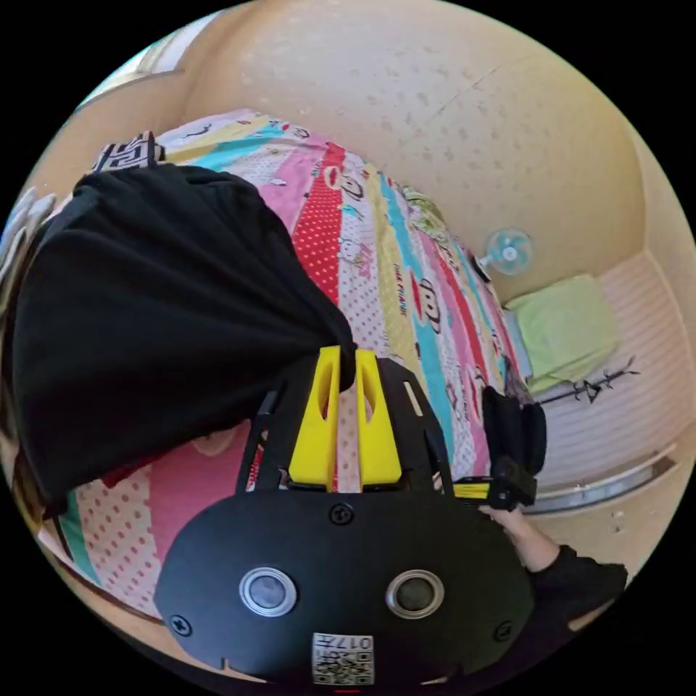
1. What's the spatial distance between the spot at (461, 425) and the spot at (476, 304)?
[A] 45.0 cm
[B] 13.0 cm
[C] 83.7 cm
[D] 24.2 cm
C
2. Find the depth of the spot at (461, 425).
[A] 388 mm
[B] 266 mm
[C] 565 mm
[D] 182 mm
C
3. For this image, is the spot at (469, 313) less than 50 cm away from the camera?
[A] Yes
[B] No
B
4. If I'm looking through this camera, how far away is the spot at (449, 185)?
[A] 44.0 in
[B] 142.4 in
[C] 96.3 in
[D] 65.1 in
A
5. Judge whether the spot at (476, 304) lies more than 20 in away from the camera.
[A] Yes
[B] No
A
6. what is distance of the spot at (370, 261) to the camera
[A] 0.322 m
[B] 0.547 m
B
